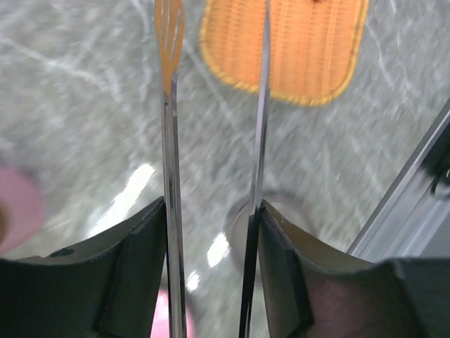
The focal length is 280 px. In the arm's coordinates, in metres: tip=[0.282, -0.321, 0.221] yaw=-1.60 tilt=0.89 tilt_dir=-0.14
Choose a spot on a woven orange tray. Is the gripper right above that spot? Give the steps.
Woven orange tray: pixel (316, 33)
Going straight down, the gripper lands at: (199, 184)
Error right in the picture ≈ 0.147 m
Error up in the picture ≈ 0.196 m
Picture right, in the arm's axes = (cos(yaw), sin(yaw)) = (cos(-1.60), sin(-1.60)) = (-0.029, -1.000)
Picture up, in the arm's axes = (-sin(yaw), cos(yaw)) = (1.000, -0.029)
Move = error right × picture right + error up × picture up = 0.147 × (-0.029, -1.000) + 0.196 × (1.000, -0.029) = (0.192, -0.153) m
Target = tip + move = (0.282, -0.321) + (0.192, -0.153) = (0.474, -0.474) m
Distance to move = √(0.192² + (-0.153)²) = 0.246 m
Lined up (within 0.02 m)? 0.246 ≥ 0.02, so no
